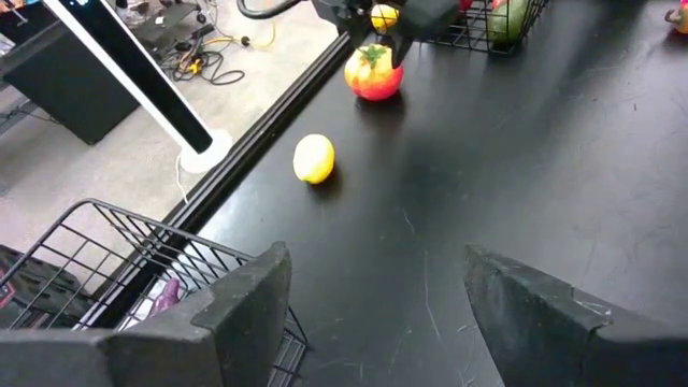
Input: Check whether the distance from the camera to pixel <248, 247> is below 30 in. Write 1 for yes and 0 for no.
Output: 1
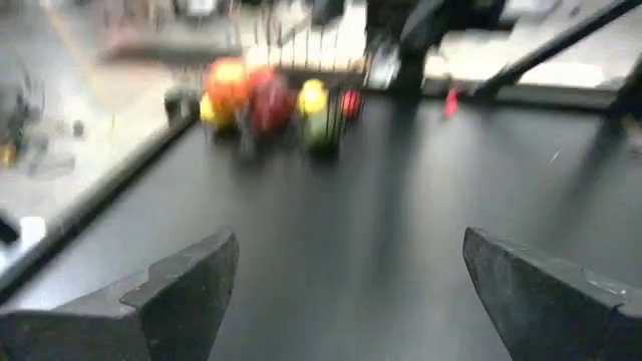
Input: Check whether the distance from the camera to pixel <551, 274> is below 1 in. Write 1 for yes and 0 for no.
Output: 0
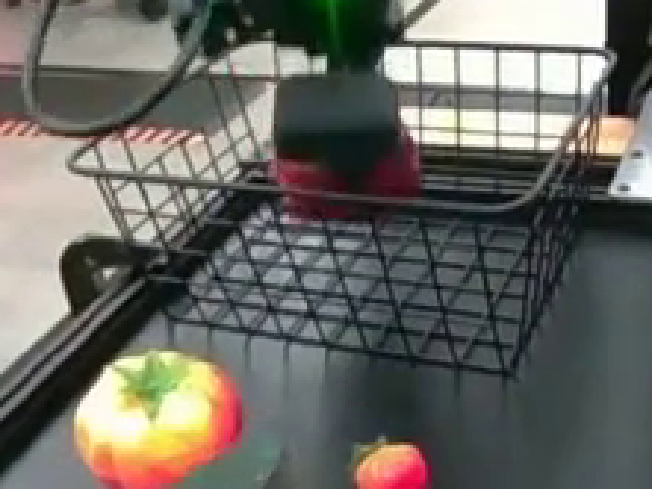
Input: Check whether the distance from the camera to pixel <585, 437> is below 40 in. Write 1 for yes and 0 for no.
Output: 1
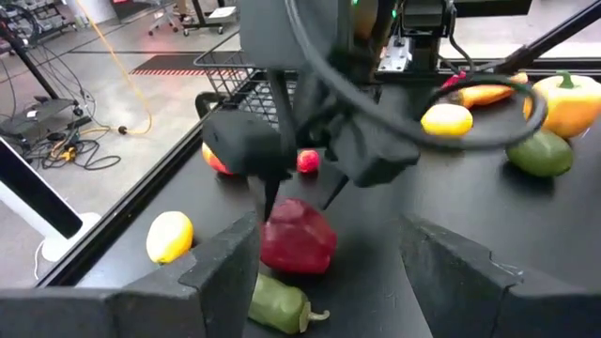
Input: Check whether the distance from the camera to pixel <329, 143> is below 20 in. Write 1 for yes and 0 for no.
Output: 1
